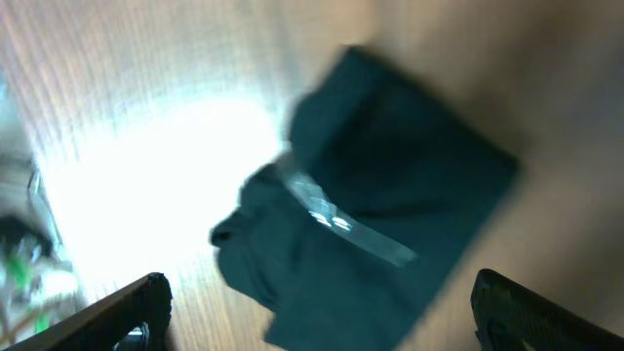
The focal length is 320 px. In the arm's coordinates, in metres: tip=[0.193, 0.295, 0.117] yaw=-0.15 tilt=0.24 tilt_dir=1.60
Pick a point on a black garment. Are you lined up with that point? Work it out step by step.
Black garment: at (402, 166)
Going straight down, the gripper lands at: (320, 195)
Error right in the picture: about 0.049 m
Error up in the picture: about 0.018 m
Picture right, in the arm's axes = (cos(yaw), sin(yaw)) = (cos(-0.15), sin(-0.15)) = (0.989, -0.149)
Picture up, in the arm's axes = (-sin(yaw), cos(yaw)) = (0.149, 0.989)
Move = error right * picture right + error up * picture up = 0.049 * (0.989, -0.149) + 0.018 * (0.149, 0.989) = (0.051, 0.011) m
Target = tip + move = (0.193, 0.295) + (0.051, 0.011) = (0.244, 0.306) m
Distance to move = sqrt(0.051^2 + 0.011^2) = 0.052 m
Lined up (within 0.02 m)? 0.052 >= 0.02, so no
